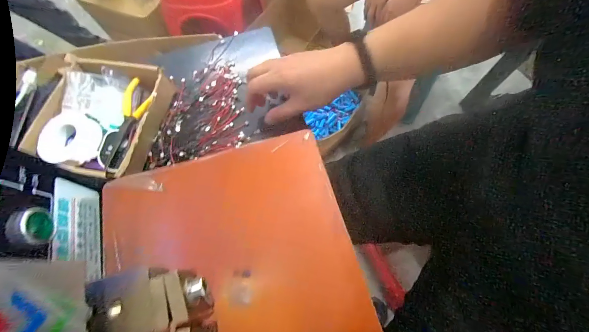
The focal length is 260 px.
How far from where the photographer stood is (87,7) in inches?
39.58

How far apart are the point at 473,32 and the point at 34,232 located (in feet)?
1.595

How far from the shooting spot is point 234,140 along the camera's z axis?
1.229 feet

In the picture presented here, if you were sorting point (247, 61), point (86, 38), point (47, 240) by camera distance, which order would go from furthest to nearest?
point (86, 38) → point (247, 61) → point (47, 240)

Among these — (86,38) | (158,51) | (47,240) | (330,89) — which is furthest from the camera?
(86,38)

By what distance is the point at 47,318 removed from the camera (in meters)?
0.075

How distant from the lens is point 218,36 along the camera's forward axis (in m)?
0.823

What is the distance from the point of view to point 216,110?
39.1 cm

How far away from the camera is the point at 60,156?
0.333 m

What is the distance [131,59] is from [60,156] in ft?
2.197

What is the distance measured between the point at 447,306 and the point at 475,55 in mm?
337

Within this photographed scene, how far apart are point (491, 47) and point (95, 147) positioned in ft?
1.752

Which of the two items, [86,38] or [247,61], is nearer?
[247,61]

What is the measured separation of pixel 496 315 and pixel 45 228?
49.3cm

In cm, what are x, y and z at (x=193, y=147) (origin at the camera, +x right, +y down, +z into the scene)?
(-14.6, -2.6, 37.2)

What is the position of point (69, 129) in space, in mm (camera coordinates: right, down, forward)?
(-304, -50, 348)

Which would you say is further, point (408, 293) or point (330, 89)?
point (408, 293)

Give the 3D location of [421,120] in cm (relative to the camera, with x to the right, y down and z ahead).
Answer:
(61.3, -21.9, 124.8)

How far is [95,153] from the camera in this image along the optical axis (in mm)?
346

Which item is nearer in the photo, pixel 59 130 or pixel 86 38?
pixel 59 130

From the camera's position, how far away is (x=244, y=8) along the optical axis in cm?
105.1

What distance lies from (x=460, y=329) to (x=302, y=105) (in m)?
0.348

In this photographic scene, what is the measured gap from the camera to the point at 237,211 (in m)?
0.262
